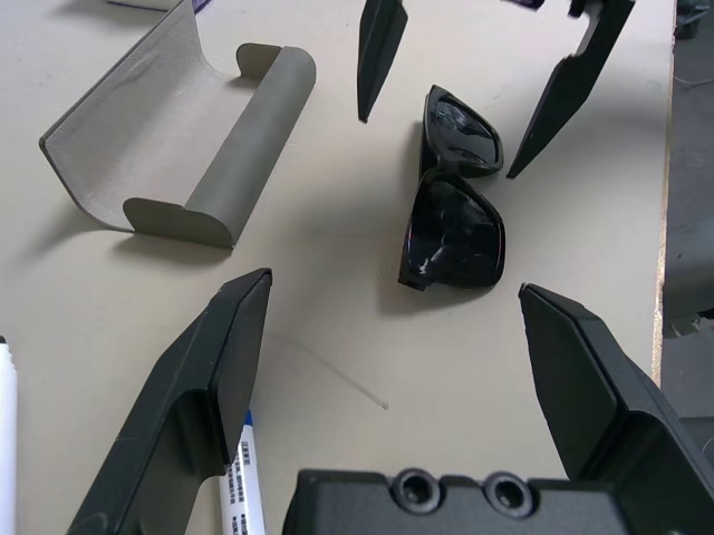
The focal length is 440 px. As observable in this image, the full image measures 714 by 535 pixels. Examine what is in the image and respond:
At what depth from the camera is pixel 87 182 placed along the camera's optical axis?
0.227 metres

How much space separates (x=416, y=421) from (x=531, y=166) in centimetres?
17.8

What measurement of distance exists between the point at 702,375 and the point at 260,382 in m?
1.004

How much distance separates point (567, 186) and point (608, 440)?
0.705 feet

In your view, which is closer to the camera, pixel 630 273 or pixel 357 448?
pixel 357 448

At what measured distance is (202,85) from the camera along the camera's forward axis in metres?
0.312

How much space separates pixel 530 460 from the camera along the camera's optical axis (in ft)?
0.573

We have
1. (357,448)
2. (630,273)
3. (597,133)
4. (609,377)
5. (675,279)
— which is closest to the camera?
(609,377)

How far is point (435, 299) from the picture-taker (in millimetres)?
217

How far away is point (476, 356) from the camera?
7.86 inches

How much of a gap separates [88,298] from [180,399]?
0.563 ft

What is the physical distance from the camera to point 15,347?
0.199 m

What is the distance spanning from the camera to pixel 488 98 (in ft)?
1.032

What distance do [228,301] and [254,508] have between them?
0.308 feet

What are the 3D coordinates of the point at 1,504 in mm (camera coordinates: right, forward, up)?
(-129, 158, -86)

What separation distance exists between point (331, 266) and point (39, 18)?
0.370 metres

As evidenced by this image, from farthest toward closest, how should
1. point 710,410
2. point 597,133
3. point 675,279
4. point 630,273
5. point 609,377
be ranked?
point 710,410 → point 675,279 → point 597,133 → point 630,273 → point 609,377

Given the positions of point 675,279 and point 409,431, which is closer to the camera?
point 409,431

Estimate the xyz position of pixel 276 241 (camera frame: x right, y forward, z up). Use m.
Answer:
(-0.043, 0.237, 0.015)

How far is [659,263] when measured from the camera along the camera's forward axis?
0.230 metres

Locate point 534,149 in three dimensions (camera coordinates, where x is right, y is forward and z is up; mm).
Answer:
(77, 189, 51)

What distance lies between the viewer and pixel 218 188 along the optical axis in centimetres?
22.0

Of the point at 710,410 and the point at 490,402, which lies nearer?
the point at 490,402
